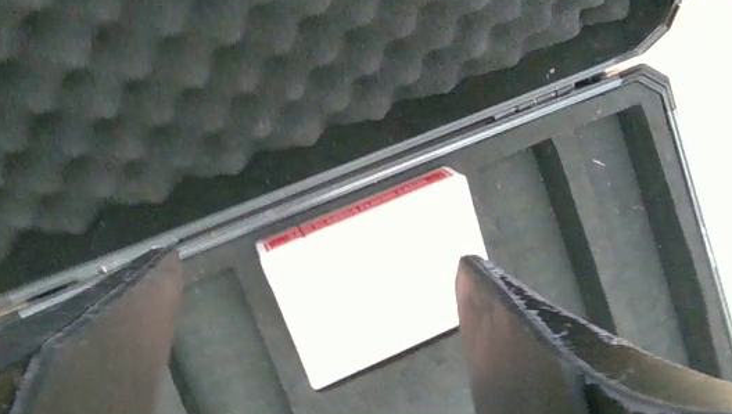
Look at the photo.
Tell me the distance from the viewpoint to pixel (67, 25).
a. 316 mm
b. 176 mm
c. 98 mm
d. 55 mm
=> b
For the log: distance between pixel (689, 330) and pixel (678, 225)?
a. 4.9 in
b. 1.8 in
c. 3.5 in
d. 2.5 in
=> d
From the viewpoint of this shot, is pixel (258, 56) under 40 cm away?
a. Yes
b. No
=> a
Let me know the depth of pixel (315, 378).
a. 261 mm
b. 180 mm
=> a
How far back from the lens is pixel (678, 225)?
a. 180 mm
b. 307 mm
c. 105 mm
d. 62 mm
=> b
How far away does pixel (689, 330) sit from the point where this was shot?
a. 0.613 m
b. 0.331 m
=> b
